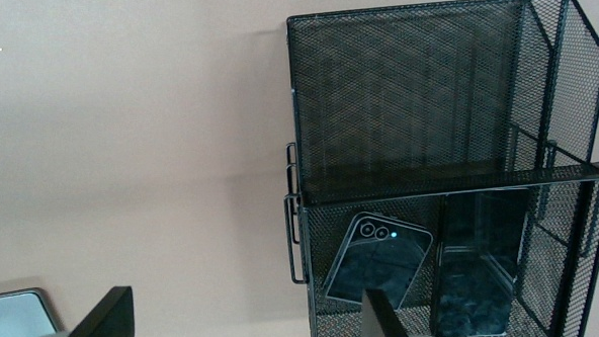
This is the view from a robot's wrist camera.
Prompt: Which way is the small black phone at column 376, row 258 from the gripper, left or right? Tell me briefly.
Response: Confirmed: right.

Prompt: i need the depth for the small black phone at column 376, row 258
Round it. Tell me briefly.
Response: About 34 cm from the camera.

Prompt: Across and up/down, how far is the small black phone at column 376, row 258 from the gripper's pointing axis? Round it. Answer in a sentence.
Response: The gripper should go 10 cm to the right and 5 cm down.

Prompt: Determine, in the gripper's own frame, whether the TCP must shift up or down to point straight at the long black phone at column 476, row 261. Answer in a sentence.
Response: For pointing at the long black phone at column 476, row 261, the required vertical shift in the gripper frame is down.

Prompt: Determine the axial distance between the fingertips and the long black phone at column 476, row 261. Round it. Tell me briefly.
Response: Around 17 cm forward.

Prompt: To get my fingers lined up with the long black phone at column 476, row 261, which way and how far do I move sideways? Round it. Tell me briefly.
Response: From here, 19 cm to the right.

